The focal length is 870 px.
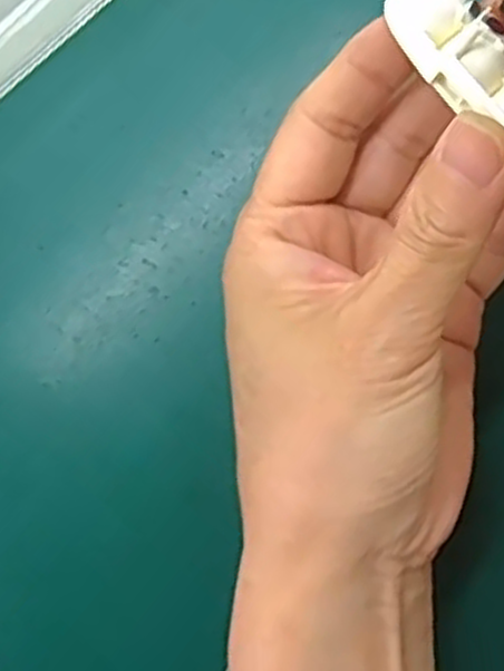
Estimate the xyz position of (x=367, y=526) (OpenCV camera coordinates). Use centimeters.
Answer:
(2.6, 4.1, 20.0)

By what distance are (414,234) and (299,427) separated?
0.049 m

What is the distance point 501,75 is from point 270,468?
0.101 m

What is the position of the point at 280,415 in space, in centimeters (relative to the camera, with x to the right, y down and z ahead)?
(0.7, 1.7, 20.1)

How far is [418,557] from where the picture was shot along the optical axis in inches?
8.56

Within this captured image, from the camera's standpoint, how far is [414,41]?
0.182 metres

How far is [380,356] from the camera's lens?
0.190 metres

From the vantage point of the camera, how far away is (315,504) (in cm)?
19.8

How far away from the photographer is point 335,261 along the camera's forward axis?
0.700 feet

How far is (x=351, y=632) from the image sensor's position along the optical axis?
8.22 inches

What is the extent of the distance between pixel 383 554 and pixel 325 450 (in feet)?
0.105

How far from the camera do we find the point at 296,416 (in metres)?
0.198

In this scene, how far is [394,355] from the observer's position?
0.622ft

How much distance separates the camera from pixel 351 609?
0.682 ft

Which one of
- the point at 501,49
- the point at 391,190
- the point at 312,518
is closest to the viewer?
the point at 501,49

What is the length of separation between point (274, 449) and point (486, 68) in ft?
0.316

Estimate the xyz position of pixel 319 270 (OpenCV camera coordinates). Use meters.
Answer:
(0.016, -0.016, 0.208)

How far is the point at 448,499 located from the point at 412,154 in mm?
85

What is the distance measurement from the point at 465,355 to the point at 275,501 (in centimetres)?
6.3

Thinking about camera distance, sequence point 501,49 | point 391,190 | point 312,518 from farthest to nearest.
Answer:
1. point 391,190
2. point 312,518
3. point 501,49

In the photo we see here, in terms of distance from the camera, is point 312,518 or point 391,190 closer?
point 312,518
